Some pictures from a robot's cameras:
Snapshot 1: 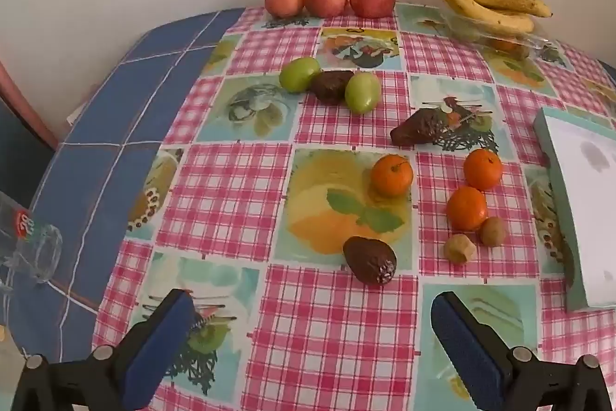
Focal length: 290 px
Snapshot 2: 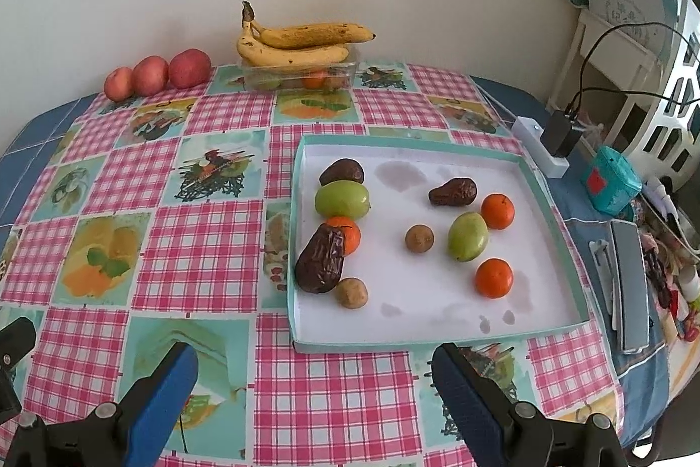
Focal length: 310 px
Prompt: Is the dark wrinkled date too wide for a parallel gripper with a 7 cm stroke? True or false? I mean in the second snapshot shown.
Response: False.

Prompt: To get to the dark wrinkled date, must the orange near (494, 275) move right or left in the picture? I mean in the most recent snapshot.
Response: Left.

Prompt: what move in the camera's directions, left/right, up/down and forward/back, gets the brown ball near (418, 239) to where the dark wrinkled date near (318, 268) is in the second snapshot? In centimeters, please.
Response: 9.0 cm left; 2.5 cm down; 2.6 cm back.

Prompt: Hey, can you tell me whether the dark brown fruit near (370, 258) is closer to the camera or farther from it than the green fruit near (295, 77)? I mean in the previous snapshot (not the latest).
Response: Closer.

